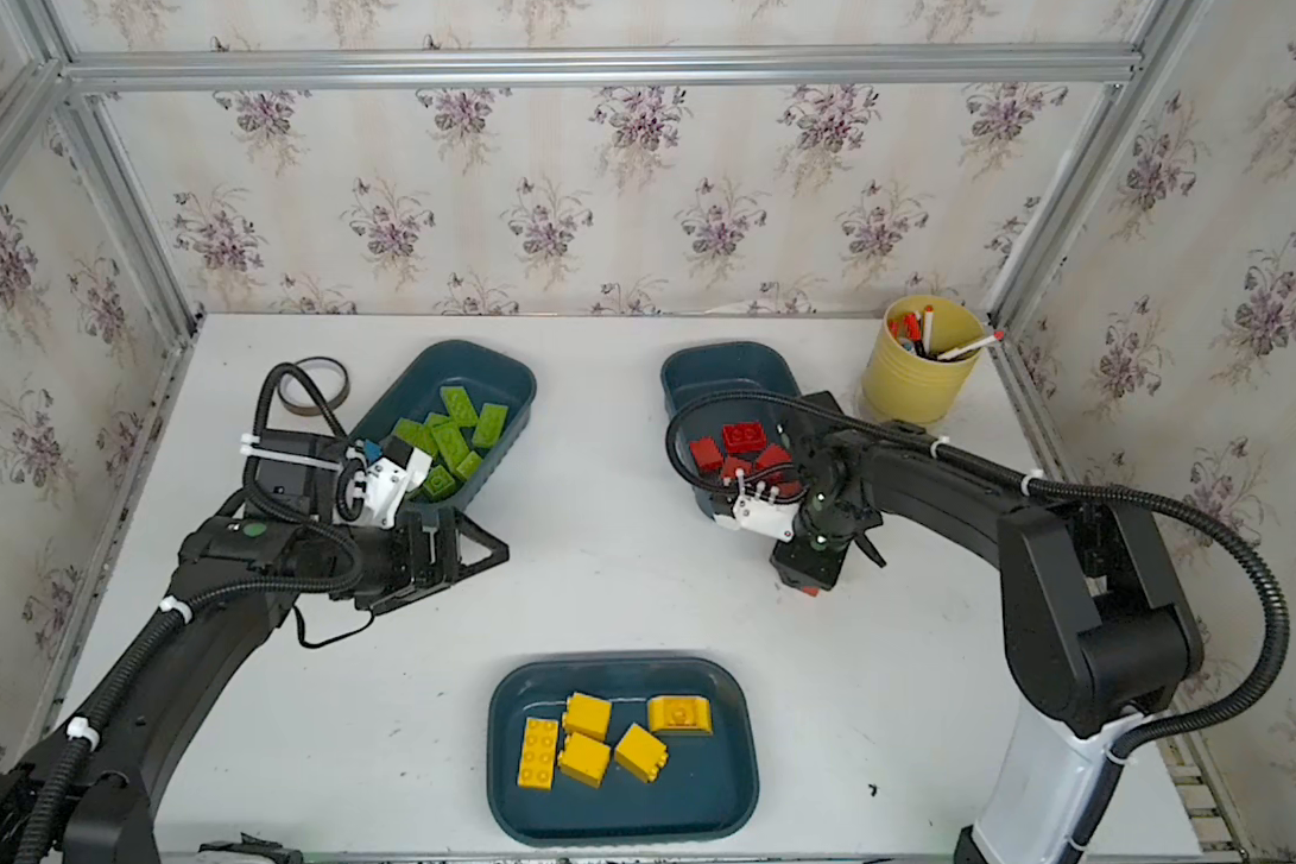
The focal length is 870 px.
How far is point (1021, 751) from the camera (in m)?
0.596
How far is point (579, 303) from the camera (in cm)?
126.1
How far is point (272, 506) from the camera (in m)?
0.657
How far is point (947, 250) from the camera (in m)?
1.223
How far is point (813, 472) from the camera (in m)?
0.768
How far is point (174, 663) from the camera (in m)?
0.495
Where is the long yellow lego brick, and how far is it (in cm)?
(539, 739), 84.7 cm
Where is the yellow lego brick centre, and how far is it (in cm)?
(587, 712), 85.1 cm
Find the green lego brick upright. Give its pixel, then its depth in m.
(486, 429), 1.095 m
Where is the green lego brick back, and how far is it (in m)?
(456, 399), 1.122 m
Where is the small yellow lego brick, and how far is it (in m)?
(585, 758), 0.822 m
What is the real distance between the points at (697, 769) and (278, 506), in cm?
47.3
